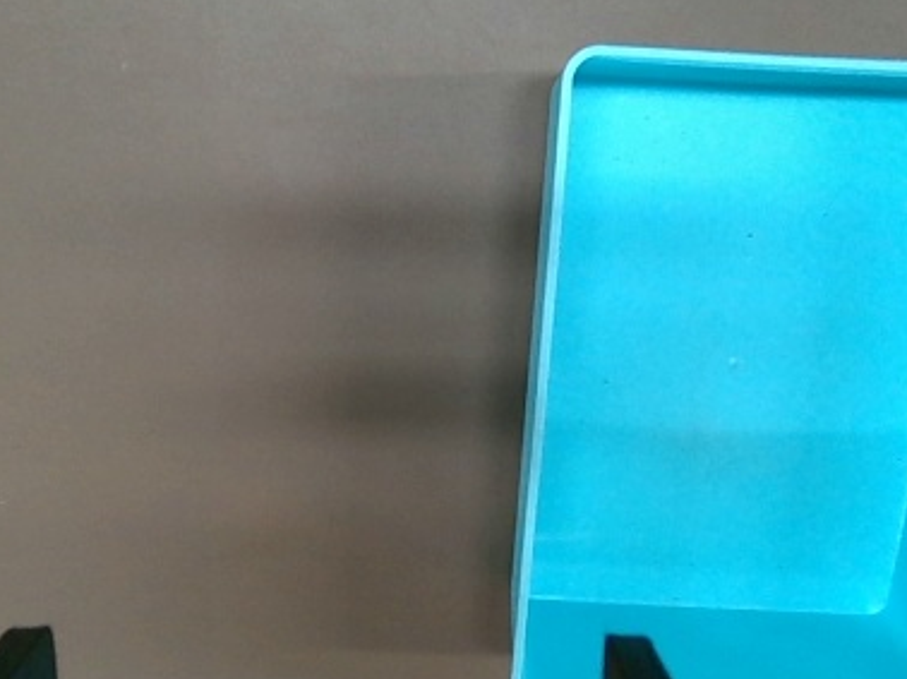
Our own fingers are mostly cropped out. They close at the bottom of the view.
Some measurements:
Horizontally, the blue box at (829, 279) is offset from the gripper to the right.
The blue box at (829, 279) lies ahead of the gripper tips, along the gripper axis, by 340 millimetres.
